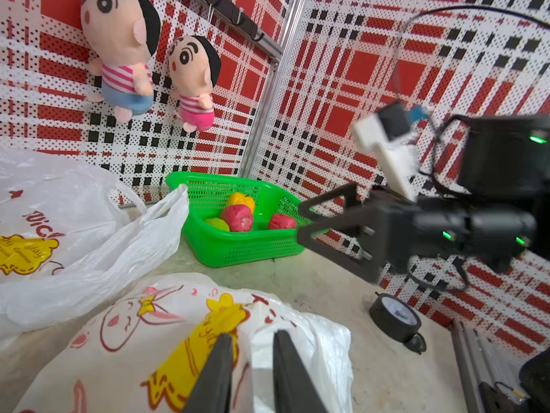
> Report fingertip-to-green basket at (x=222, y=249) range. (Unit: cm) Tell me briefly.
Looks like 34.6 cm.
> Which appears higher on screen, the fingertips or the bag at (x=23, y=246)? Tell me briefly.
The bag at (x=23, y=246) is higher in the shot.
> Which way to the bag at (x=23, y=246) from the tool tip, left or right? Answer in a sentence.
That's left.
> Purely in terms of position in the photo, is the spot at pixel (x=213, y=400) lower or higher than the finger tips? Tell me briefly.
The spot at pixel (x=213, y=400) is lower in the photo.
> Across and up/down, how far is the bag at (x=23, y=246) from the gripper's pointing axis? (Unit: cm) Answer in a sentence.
It's 28.7 cm to the left and 8.9 cm down.
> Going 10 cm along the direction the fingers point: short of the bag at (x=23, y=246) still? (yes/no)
yes
